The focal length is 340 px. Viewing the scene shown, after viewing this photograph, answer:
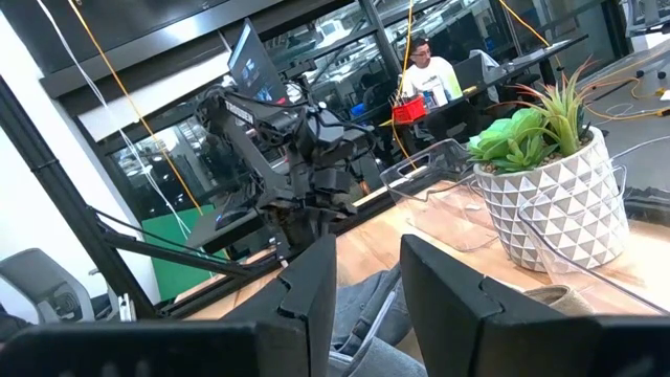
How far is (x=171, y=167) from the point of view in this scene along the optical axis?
315.0 centimetres

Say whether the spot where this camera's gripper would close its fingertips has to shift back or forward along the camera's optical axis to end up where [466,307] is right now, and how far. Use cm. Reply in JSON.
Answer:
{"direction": "back", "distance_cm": 4.6}

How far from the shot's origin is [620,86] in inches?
139.08

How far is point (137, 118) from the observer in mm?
2977

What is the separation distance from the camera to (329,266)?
8.3 cm

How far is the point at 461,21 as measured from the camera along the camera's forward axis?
11.753ft

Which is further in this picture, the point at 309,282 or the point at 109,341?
the point at 309,282

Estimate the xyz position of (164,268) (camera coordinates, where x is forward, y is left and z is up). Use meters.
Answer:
(2.458, 1.277, -0.579)

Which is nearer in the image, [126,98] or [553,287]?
[553,287]

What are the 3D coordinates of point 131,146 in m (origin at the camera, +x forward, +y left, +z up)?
(3.052, 1.892, 0.389)

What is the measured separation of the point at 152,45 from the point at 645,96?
4324 mm

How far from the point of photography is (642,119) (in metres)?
2.541

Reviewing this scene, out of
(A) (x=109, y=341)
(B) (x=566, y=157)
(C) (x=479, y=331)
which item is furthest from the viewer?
(B) (x=566, y=157)

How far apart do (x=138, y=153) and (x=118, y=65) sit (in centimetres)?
75.8

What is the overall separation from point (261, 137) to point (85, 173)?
2.984m

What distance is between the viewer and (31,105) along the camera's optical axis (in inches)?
101.75

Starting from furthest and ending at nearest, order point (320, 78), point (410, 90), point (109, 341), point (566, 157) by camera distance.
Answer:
point (320, 78), point (410, 90), point (566, 157), point (109, 341)

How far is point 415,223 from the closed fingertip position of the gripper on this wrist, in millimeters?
563

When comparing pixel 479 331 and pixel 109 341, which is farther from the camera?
pixel 479 331

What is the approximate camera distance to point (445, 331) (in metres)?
0.072

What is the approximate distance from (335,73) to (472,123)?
1.427 m

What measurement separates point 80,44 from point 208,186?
154.7 centimetres

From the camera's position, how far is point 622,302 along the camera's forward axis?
294 mm

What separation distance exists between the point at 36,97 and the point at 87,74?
1.316 feet

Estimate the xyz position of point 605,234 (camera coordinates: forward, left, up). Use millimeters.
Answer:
(340, -268, -45)

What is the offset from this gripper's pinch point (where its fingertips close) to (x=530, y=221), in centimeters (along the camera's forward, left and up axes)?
(24.3, -18.7, -1.5)

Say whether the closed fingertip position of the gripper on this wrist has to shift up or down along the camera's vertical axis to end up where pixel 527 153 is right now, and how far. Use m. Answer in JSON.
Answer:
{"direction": "up", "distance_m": 0.055}
